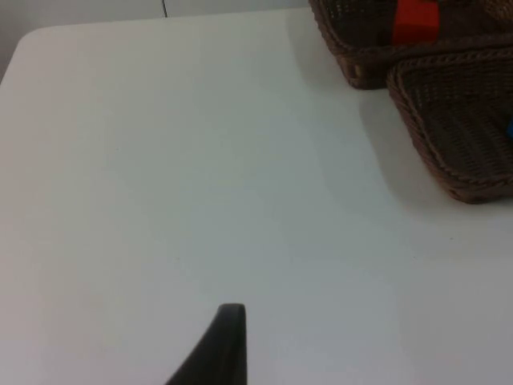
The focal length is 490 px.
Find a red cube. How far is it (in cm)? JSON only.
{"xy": [417, 20], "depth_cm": 58.7}
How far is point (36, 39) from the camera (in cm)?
71.8
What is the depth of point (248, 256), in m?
0.467
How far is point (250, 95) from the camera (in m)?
0.621
